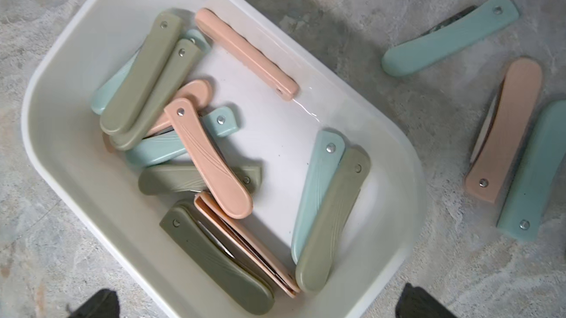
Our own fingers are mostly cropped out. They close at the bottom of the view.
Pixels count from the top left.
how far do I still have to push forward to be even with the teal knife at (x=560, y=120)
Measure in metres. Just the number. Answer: 0.127
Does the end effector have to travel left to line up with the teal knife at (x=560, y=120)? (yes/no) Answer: no
